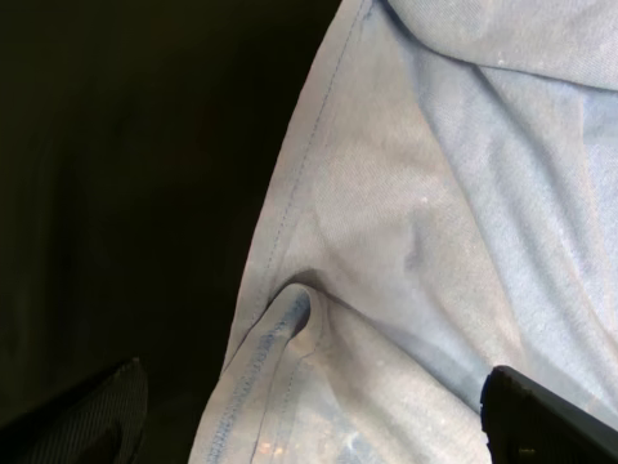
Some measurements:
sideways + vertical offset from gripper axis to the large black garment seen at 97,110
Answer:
left: 89mm / up: 42mm
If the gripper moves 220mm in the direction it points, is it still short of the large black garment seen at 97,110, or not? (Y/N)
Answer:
N
